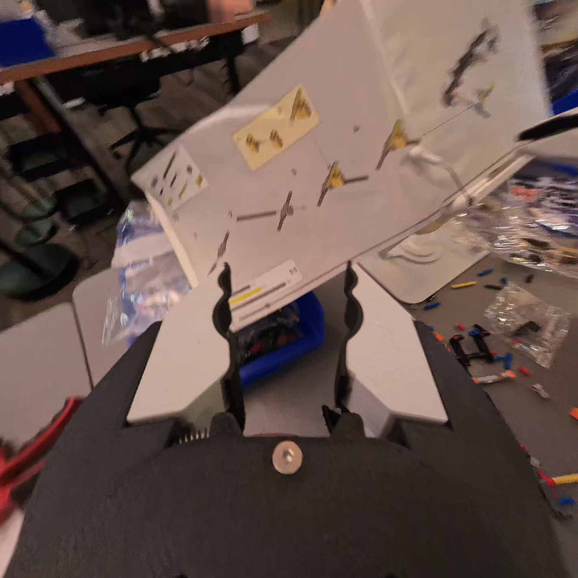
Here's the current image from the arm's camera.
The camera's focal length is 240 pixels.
Question: how far apart the grey table at <518, 412> and the open instruction booklet at <281, 175>
I need it in cm.
Answer: 39.4 centimeters

Question: how far apart pixel <206, 35> and pixel <498, 158>
I need it in cm.
Answer: 145.7 centimeters

Question: how far apart pixel <153, 111> and pixel <425, 400>
I need it in cm.
Answer: 347.8 centimeters

Question: how far apart pixel <414, 463> and pixel <252, 92>
I need it in cm.
Answer: 27.4 centimeters

Question: How much distance separates the camera from the grey table at <518, 412>? I need it in cm.
Answer: 29.7 centimeters

Question: Guess how far the open instruction booklet at <281, 175> is from the lens. I need it in cm.
Answer: 23.6 centimeters

Question: Tell me the distance from the viewpoint to pixel <96, 148>. I need it in cm.
Answer: 213.2 centimeters

Question: Which sits further from the lens, pixel <498, 158> or pixel <206, 35>?
Answer: pixel <206, 35>

